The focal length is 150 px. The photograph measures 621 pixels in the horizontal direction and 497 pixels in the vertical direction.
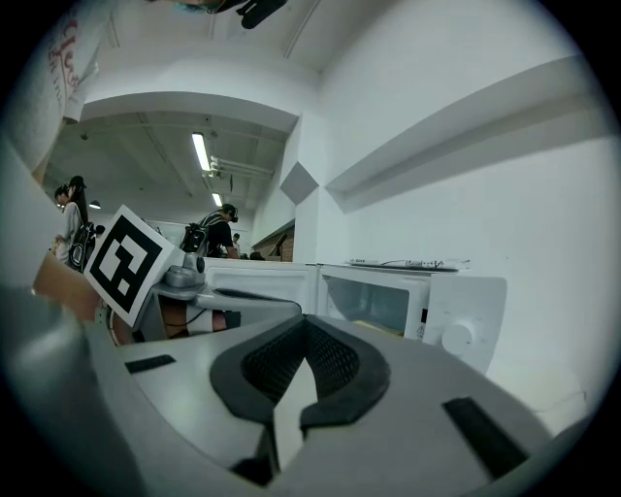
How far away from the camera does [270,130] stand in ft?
6.867

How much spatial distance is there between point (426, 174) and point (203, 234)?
172.3cm

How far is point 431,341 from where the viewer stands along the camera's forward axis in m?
0.140

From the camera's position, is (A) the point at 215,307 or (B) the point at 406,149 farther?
(B) the point at 406,149

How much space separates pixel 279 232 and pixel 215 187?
297.3cm

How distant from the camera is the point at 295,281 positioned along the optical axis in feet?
1.438

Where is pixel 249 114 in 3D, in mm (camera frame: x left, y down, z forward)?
(488, -1068, 904)

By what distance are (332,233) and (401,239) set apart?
0.399 meters

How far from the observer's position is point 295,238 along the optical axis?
1162 mm

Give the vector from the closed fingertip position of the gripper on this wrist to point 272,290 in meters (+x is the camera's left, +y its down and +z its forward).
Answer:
(0.104, 0.078, 0.305)

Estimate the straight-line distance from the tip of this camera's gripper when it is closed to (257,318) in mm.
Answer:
36

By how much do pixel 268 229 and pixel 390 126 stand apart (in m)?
2.444

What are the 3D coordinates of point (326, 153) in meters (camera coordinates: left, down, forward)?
(-0.108, -0.604, 0.872)

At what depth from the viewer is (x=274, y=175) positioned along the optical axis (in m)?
2.779

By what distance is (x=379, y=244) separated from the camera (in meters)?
0.666

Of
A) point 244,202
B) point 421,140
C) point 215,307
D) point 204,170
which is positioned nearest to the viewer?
point 215,307

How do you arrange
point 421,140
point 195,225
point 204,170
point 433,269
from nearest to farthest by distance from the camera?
point 433,269
point 421,140
point 195,225
point 204,170

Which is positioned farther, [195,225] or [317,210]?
[195,225]

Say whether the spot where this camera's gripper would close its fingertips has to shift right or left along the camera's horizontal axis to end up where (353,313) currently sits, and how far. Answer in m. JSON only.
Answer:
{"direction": "right", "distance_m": 0.178}

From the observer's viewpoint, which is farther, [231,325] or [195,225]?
[195,225]

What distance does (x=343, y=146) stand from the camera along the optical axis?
718mm

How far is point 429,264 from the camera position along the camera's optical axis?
194mm

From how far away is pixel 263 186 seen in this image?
3874 mm

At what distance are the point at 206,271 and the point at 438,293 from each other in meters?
0.471

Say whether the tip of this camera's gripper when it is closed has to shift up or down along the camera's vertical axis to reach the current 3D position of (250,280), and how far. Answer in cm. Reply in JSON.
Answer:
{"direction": "down", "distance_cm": 4.2}

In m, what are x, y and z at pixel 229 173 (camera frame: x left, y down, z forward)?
(1.858, -1.672, 2.945)

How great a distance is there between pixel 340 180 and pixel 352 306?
656mm
